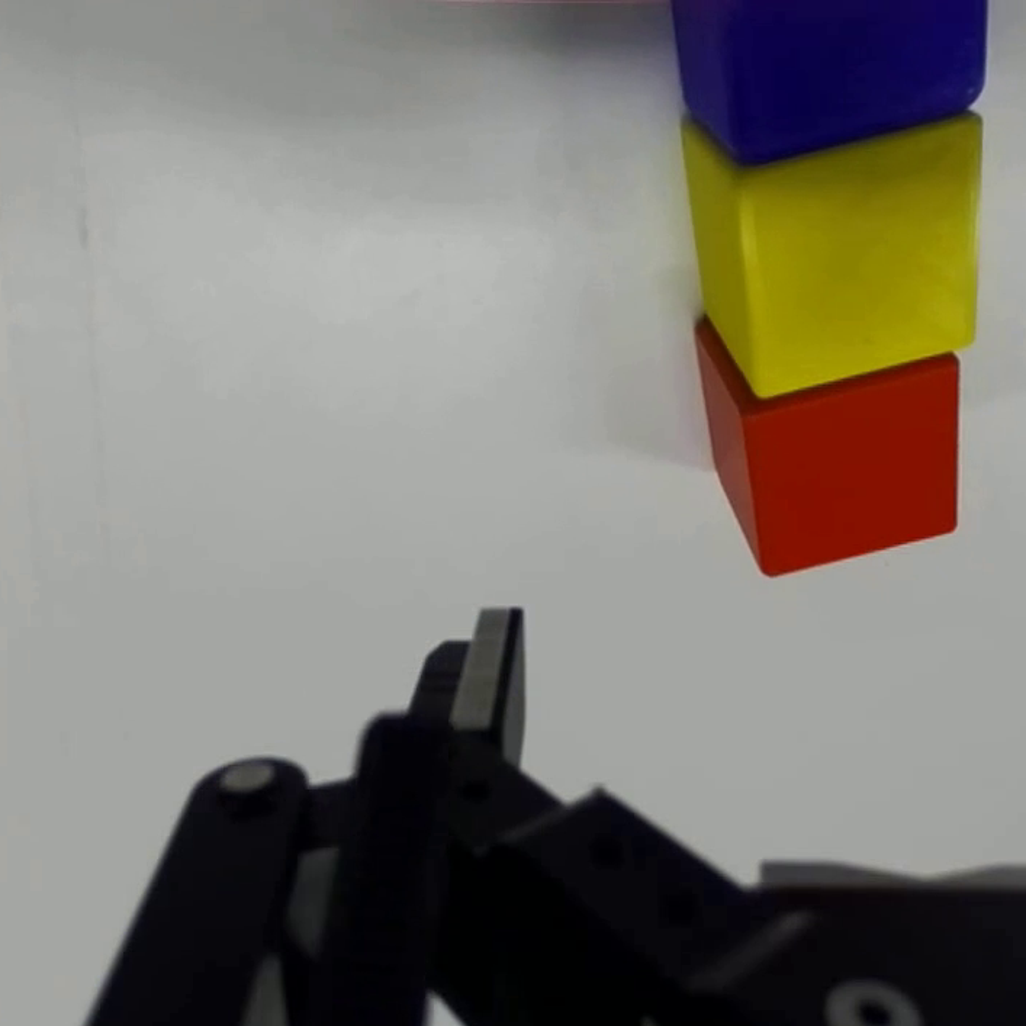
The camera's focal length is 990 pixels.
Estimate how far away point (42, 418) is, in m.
0.25
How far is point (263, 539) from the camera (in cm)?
27.6
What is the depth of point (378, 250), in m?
0.24
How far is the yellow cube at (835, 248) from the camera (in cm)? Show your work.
Physical span ≈ 4.8 cm
Endpoints: (833, 149), (839, 379)
Span in pixels = √((839 − 833)² + (379 − 149)²) = 230 px
Depth = focal length × physical span ÷ span in pixels = 990 × 4.8 ÷ 230 = 20.7 cm
